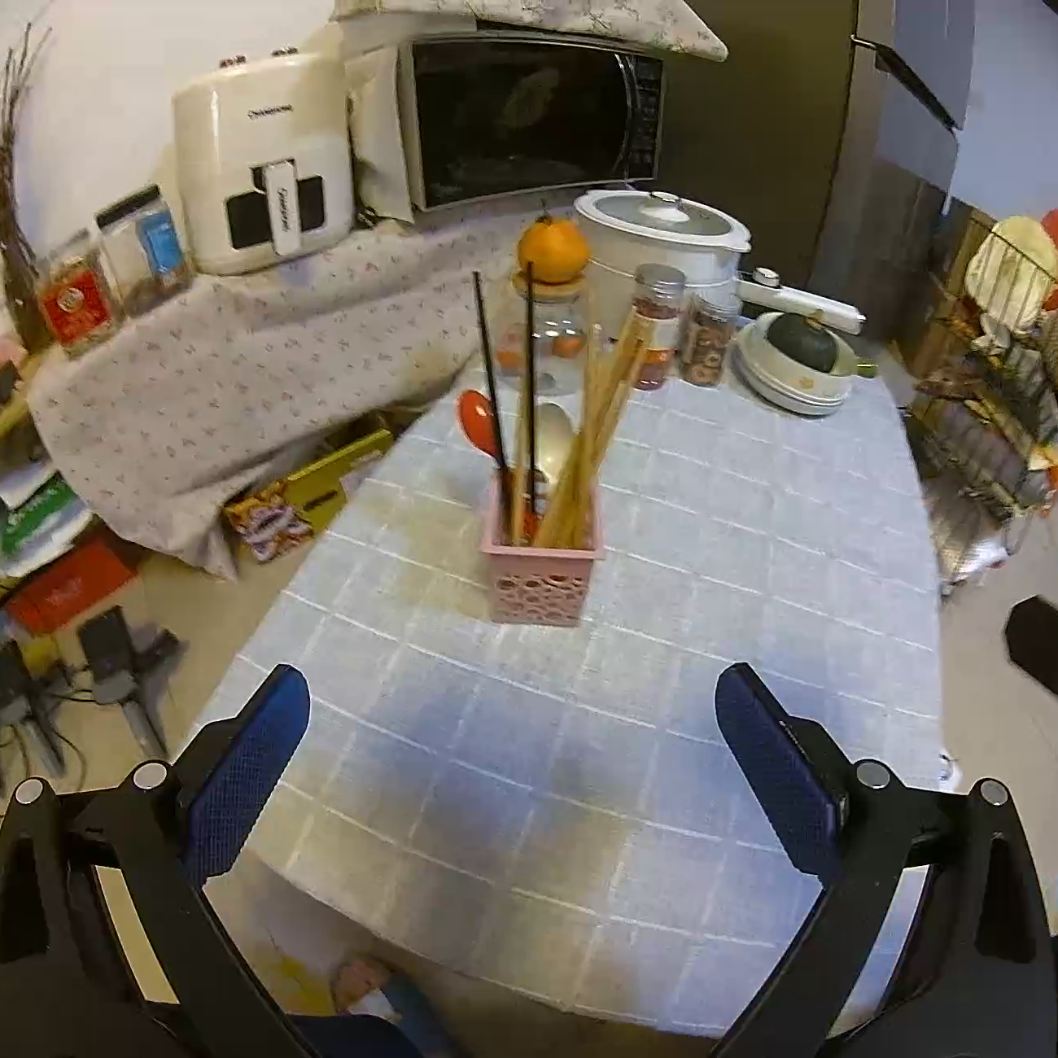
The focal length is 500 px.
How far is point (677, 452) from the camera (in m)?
0.51
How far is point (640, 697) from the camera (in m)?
0.35
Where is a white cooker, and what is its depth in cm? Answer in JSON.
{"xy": [658, 237], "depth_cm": 48.3}
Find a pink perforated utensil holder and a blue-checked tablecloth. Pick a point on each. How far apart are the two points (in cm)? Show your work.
Pink perforated utensil holder: at (542, 574), depth ≈ 33.4 cm
Blue-checked tablecloth: at (679, 692), depth ≈ 35.5 cm
Gap in the image plane ≈ 14.3 cm
Depth gap = 35.5 − 33.4 = 2.1 cm
Distance = √(gap in the image plane² + depth gap²) = √(14.3² + 2.1²) = 14.5 cm
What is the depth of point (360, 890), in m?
0.26
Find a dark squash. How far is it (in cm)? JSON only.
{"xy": [801, 359], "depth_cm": 50.7}
